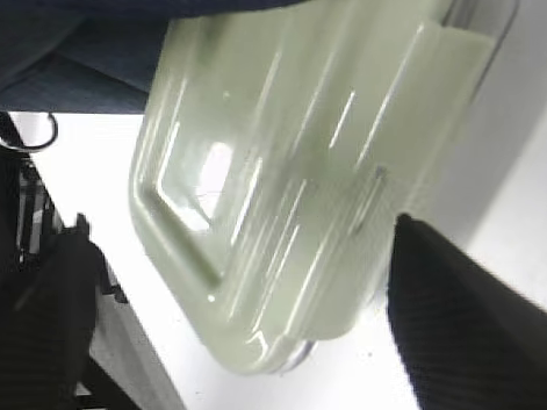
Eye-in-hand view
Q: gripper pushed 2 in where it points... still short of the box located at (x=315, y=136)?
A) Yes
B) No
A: B
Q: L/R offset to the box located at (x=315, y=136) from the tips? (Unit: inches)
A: right: 0.8 in
